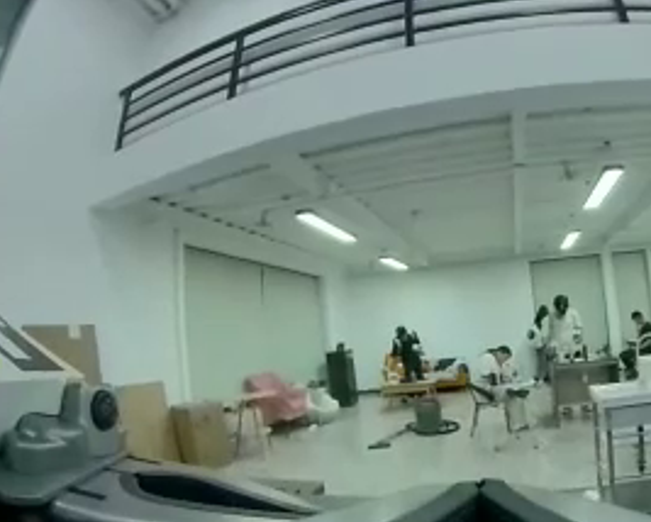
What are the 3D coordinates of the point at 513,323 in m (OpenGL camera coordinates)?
(2.535, -0.851, -4.590)

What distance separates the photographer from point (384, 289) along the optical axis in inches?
218.70

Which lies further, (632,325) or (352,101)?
(632,325)

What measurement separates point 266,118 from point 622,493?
3.22m

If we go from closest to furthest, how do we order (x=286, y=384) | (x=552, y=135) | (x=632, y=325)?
1. (x=552, y=135)
2. (x=632, y=325)
3. (x=286, y=384)

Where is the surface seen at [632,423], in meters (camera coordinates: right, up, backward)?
(1.537, -0.859, -1.348)

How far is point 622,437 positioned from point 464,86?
2.28m

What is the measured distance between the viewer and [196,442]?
3751mm

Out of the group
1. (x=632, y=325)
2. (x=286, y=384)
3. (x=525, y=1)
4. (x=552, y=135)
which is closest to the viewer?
(x=525, y=1)

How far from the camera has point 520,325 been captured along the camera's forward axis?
4.53 meters

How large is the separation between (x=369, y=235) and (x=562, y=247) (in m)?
2.72

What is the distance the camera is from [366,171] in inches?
142.67

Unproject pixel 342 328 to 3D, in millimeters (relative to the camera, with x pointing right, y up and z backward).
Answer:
(240, -1039, -5868)

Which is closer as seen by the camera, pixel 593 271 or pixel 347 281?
pixel 593 271

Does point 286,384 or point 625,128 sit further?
point 286,384

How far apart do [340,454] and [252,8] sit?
459.3 centimetres

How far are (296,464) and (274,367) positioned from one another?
2.17 metres

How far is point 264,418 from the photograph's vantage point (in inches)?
193.11

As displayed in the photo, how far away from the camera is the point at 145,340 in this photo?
402.7cm

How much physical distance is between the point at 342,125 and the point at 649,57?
2010 mm

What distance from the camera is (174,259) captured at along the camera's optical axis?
455.5cm

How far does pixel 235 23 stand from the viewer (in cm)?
360.5

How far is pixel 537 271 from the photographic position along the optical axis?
459.5 centimetres
